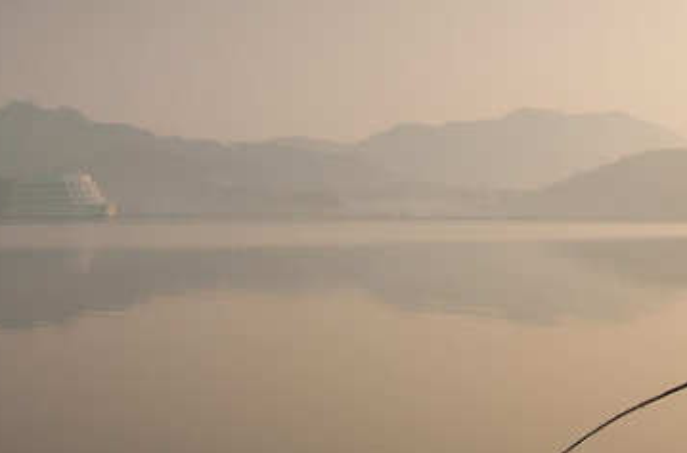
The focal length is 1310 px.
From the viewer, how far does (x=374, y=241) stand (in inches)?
3052

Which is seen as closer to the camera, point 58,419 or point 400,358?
point 58,419

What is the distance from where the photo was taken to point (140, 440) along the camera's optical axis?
13.9 metres

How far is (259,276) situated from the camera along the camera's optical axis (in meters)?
40.4

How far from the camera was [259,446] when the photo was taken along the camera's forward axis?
529 inches

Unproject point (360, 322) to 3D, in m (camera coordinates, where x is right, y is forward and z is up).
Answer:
(0.35, 24.85, -1.79)

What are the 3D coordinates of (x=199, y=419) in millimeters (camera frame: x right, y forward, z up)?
(-1550, 14945, -2120)

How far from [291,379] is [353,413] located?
2.68 meters

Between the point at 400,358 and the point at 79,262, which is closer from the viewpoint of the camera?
the point at 400,358

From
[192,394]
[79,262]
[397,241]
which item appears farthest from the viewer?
[397,241]

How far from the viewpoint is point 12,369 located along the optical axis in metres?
19.1

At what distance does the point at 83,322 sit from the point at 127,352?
17.2ft

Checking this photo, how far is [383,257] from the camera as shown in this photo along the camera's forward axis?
5452cm

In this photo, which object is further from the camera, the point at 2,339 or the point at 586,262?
the point at 586,262

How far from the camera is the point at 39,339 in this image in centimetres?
2280

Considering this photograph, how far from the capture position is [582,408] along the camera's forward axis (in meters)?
14.9

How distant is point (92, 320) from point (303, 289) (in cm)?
890

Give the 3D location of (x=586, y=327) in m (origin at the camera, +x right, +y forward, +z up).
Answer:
(4.28, 22.88, -1.80)

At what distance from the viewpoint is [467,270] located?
4257 cm

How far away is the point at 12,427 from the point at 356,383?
173 inches

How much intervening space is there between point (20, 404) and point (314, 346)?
592cm

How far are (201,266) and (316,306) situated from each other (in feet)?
63.0

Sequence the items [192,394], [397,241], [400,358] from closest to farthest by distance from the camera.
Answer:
[192,394] → [400,358] → [397,241]
